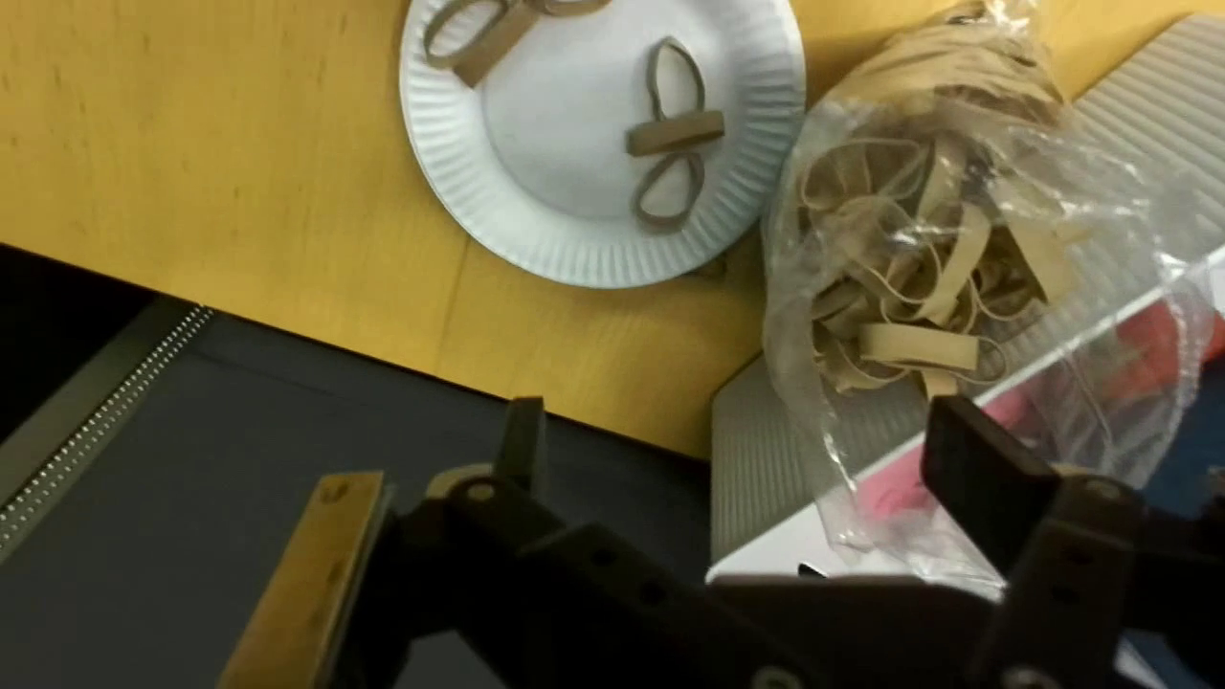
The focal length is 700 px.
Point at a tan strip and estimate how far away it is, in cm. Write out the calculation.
Location: (657, 137)
Edge pixels: (627, 144), (724, 123)
Size in the image = √((724 − 627)² + (144 − 123)²) = 99 px
Actual size ≈ 5.7 cm
Depth = focal length × actual size ÷ size in the image = 700 × 5.7 ÷ 99 = 40.3 cm
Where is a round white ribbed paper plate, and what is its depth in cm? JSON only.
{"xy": [533, 173], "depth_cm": 43.7}
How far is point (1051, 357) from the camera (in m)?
0.29
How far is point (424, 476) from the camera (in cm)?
54.7
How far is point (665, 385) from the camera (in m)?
0.54
